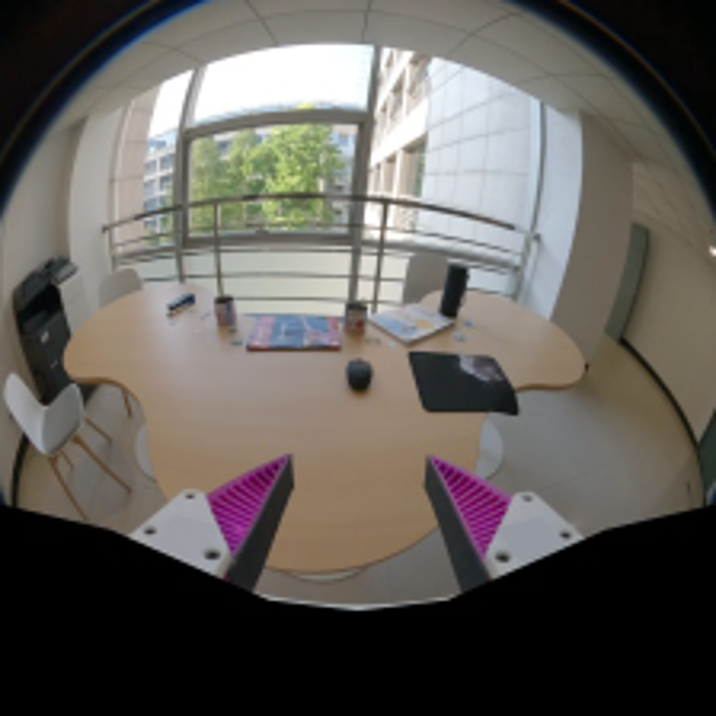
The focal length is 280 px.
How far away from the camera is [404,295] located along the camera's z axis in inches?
68.59

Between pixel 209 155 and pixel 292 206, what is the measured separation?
0.918 metres

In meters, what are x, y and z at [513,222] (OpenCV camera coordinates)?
(1.511, -1.319, 2.192)

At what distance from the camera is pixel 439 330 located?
0.953m

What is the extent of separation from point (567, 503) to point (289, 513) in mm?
1597

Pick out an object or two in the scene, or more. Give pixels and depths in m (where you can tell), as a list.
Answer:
- big window (276, 177)
- colourful mat (295, 330): 0.862 m
- laptop (413, 321): 0.972 m
- mouse (359, 375): 0.653 m

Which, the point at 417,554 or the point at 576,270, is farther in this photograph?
the point at 576,270

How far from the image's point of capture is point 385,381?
0.698m

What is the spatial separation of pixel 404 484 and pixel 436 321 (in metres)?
0.681

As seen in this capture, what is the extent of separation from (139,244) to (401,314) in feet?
8.373

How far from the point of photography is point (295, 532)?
0.363m

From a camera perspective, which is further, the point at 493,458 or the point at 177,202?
the point at 177,202

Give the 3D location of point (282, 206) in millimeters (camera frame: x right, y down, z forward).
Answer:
(-568, -1134, 1831)

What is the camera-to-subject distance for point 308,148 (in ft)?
5.288

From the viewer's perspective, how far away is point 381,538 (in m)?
0.365

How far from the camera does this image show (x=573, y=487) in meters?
1.162

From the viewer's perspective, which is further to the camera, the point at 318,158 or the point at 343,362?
the point at 318,158

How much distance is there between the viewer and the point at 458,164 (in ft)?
10.059
